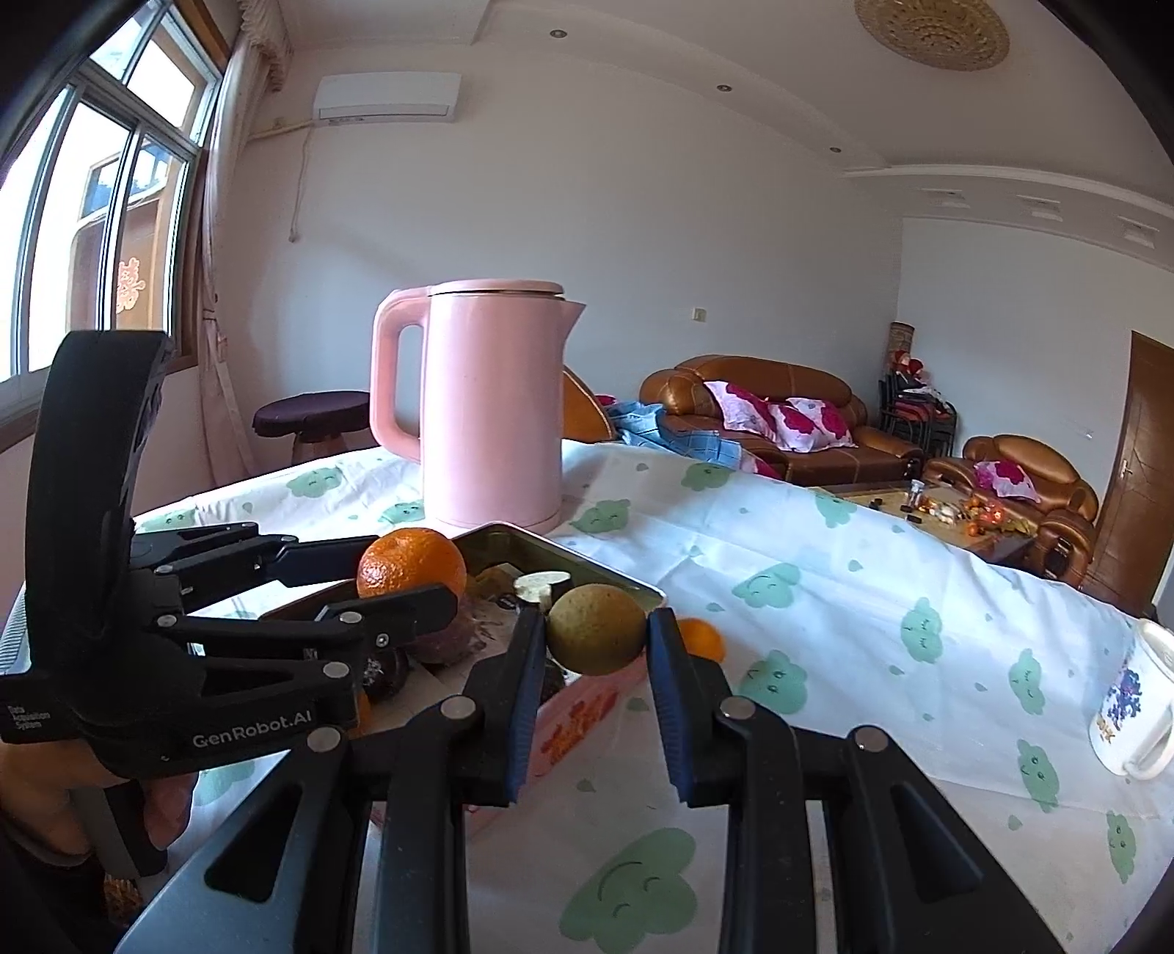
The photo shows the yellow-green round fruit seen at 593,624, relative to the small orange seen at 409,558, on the right.
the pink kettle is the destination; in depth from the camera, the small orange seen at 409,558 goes farther
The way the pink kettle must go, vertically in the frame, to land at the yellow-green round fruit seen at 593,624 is down.
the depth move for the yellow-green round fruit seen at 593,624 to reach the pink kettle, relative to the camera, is farther
